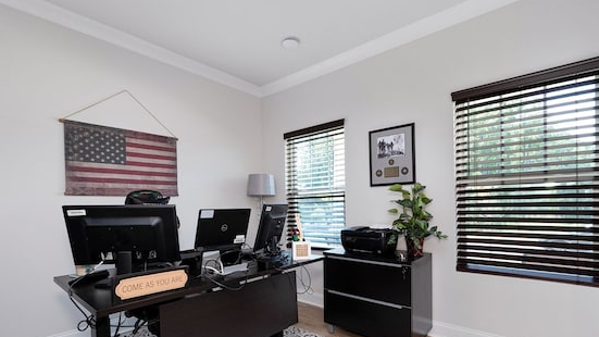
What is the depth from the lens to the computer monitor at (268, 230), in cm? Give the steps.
Edge pixels: (276, 204), (265, 250)
Real span across the view ≈ 37.1 cm
Span in pixels = √((276 - 265)² + (250 - 204)²) = 47 px
Focal length ≈ 300 px
Depth = focal length · real span / span in pixels = 300 · 37.1 / 47 = 236.8 cm
